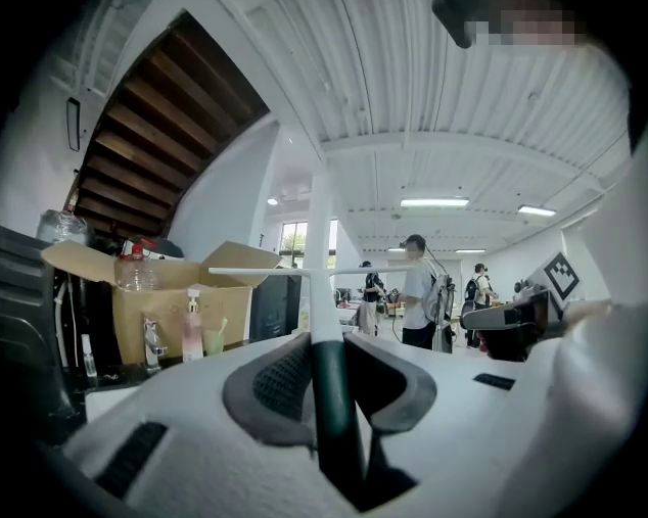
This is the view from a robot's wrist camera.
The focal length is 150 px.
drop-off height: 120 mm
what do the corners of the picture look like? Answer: they're dark, with heavy black shading around the edges of the wide-angle view.
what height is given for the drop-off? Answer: 120 mm
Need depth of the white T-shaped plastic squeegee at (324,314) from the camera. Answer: 10 cm
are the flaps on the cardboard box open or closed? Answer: the box flaps are open.
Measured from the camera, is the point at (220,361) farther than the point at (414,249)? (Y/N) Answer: N
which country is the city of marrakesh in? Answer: marrakesh is in morocco.
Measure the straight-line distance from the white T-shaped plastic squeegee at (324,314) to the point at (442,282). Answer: 169 cm
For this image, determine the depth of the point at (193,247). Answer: 126 cm
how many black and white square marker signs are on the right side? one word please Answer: one
